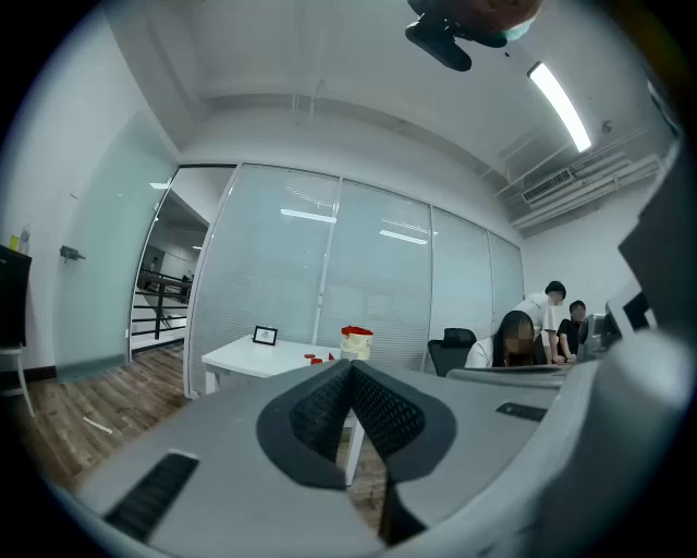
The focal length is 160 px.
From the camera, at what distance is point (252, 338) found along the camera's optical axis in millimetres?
988

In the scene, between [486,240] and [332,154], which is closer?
[332,154]

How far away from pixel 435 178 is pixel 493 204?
4.238 ft

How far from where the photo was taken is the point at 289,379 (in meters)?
0.076

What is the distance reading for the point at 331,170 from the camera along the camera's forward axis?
1.463 m

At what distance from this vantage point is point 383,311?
4.355ft

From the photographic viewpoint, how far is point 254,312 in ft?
3.677

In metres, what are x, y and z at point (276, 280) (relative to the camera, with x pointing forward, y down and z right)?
(1.197, 0.028, -0.549)

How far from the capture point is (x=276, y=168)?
1.353 metres

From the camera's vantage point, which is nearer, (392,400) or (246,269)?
(392,400)

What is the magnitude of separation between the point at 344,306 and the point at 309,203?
944mm

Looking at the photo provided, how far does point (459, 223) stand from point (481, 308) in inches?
41.03

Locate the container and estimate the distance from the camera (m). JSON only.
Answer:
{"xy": [356, 343], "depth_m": 0.810}

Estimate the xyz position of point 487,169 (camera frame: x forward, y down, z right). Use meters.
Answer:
(2.010, -1.849, 2.394)

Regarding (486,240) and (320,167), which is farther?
(486,240)

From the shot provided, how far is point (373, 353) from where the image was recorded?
1.249 meters

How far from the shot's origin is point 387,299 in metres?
1.352

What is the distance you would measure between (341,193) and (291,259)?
78.3 cm

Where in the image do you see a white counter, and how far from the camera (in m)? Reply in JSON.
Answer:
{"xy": [247, 356], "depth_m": 0.663}
